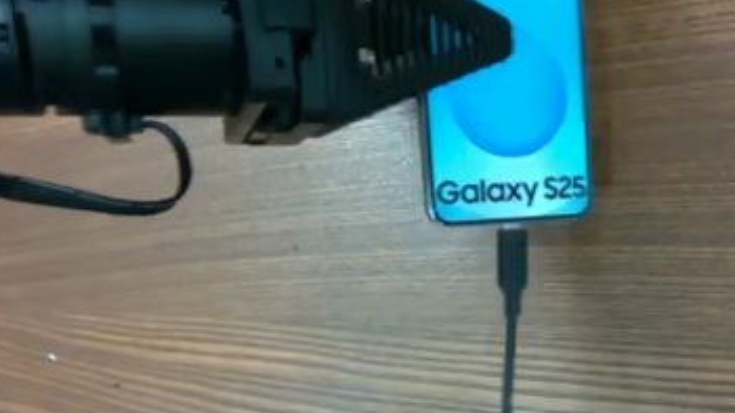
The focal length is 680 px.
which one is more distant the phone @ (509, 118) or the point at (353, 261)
The point at (353, 261) is further.
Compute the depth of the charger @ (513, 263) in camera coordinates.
The charger @ (513, 263) sits about 30 centimeters away.
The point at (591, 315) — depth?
29 centimeters.
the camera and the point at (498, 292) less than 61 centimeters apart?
Yep
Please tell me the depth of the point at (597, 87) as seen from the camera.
Close to 28 centimeters.
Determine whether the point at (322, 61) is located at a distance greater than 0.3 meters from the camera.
Nope
